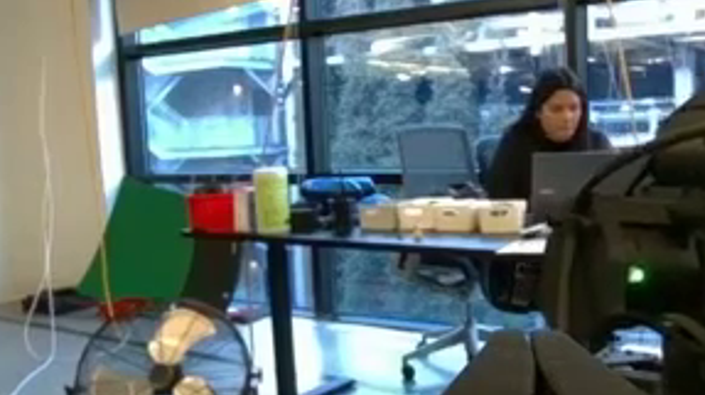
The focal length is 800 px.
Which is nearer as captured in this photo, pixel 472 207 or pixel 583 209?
pixel 583 209

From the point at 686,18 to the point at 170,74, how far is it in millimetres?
2975

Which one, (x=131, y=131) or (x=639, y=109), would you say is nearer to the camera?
(x=639, y=109)

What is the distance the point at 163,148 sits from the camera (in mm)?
5001

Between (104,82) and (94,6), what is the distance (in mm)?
447

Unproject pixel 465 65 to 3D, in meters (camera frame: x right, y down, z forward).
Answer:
(0.552, -0.636, 3.815)

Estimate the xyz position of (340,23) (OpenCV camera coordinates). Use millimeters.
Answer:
(-48, -898, 4192)

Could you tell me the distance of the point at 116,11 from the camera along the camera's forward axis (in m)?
5.015

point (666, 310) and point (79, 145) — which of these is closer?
point (666, 310)

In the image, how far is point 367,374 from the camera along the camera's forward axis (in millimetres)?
3477

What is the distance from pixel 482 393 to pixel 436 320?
3.778 meters

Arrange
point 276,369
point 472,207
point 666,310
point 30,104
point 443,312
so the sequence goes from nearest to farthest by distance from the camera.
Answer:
point 666,310 → point 472,207 → point 276,369 → point 443,312 → point 30,104

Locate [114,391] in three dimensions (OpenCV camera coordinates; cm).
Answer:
(-74.6, 61.9, 261.2)

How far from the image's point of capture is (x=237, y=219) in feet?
9.342

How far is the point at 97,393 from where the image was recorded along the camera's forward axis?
260.1 cm

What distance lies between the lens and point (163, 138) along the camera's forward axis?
16.388 feet

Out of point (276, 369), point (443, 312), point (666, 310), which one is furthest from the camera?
point (443, 312)

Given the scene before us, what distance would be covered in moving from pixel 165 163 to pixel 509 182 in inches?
110.61

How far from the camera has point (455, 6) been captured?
380.4cm

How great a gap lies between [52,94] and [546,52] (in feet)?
9.409

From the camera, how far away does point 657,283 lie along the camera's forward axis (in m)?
0.403

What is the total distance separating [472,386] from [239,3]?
15.019 ft

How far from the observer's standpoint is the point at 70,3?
16.029 feet
